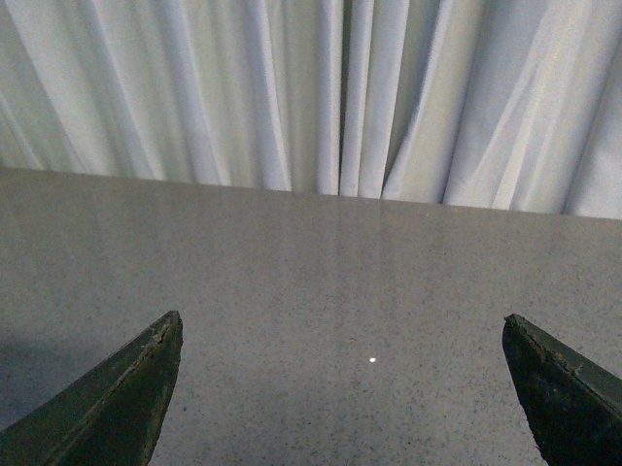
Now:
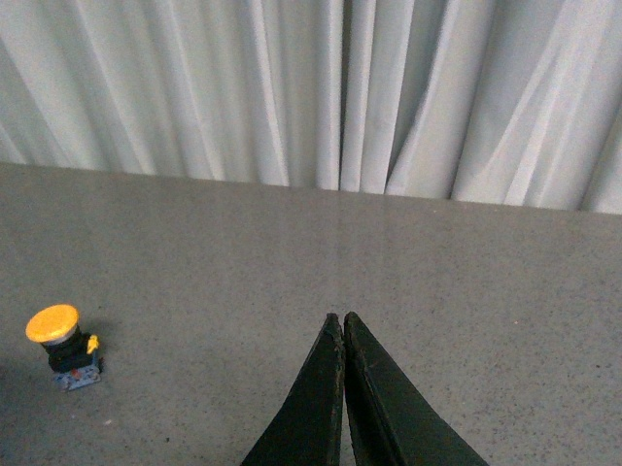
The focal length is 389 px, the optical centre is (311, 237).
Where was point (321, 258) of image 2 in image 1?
[321, 255]
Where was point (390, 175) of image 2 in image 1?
[386, 181]
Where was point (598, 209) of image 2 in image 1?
[578, 212]
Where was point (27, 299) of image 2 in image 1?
[51, 290]
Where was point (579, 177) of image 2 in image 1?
[561, 183]
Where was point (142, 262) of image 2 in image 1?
[156, 258]
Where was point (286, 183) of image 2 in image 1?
[289, 188]
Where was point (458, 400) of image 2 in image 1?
[444, 377]
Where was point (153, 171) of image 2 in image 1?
[163, 177]
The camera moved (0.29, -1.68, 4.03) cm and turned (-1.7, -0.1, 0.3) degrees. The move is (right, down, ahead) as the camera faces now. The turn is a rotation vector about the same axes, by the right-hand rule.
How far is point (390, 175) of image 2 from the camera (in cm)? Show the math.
Same point in image 1: (386, 181)
Lens distortion: small
Without the rotation = (386, 181) rotated by (1.7, 0.1, -0.3) degrees = (387, 169)
Parallax in y = 169 - 175 = -6 px, too small to triangulate
Depth by eye: about 59.7 cm
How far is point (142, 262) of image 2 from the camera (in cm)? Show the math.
Same point in image 1: (156, 258)
Lens distortion: small
Without the rotation = (156, 258) rotated by (1.7, 0.1, -0.3) degrees = (157, 247)
Parallax in x = 157 - 142 = 15 px
Pixels from centre = 157 - 311 = -154 px
Depth = (focal length * move right - pixels from centre * move ahead) / parallax = (389 * 0.29 - (-154) * 4.03) / 15 = (112.81 - (-620.62)) / 15 = 733.43 / 15 = 48.9 cm
